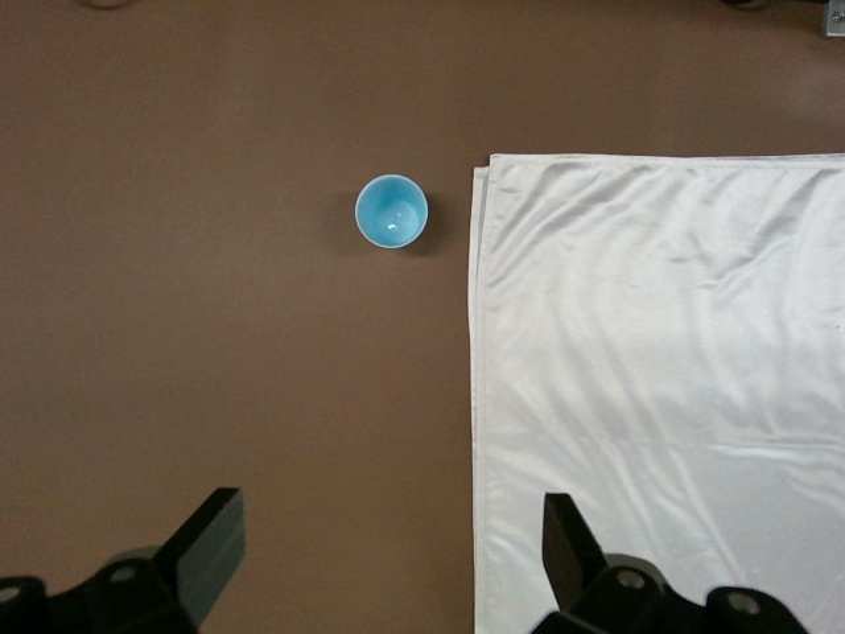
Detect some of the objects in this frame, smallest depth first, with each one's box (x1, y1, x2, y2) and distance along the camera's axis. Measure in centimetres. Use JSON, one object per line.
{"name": "blue cup", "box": [355, 174, 428, 248], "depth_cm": 60.7}
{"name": "white folded cloth", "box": [469, 155, 845, 634], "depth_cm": 62.1}

